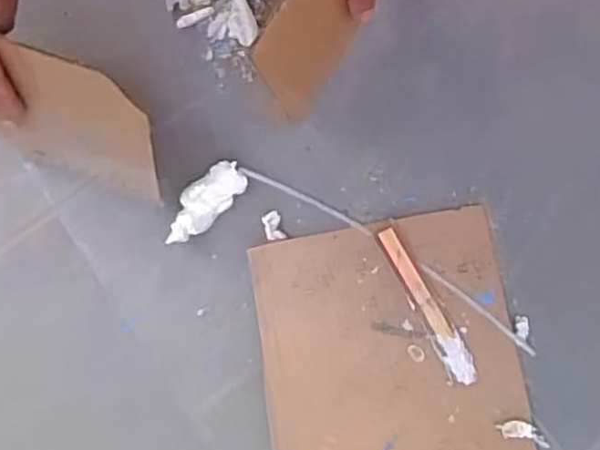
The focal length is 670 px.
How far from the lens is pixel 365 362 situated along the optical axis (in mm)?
518

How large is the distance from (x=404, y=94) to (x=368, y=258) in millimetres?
141

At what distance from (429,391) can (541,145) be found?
0.218 m

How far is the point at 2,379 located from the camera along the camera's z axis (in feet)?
1.802

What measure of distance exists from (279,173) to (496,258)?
0.608ft

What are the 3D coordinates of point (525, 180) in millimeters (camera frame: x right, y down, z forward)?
(185, -36, 535)

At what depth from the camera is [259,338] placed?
0.528m

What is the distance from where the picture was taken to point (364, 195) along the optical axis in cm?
53.7

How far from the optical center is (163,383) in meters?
0.537

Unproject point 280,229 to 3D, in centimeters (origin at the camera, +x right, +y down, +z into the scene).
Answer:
(-1.5, 0.2, 53.0)

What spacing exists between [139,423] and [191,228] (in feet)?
0.504

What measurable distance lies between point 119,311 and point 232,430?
12.7 cm

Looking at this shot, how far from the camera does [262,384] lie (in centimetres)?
52.5

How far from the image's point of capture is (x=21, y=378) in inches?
21.65

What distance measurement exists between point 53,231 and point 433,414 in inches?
13.01

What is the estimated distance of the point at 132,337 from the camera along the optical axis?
545 millimetres

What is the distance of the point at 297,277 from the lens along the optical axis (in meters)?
0.527

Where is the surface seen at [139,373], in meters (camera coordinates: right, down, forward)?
(-0.123, 0.112, 0.543)
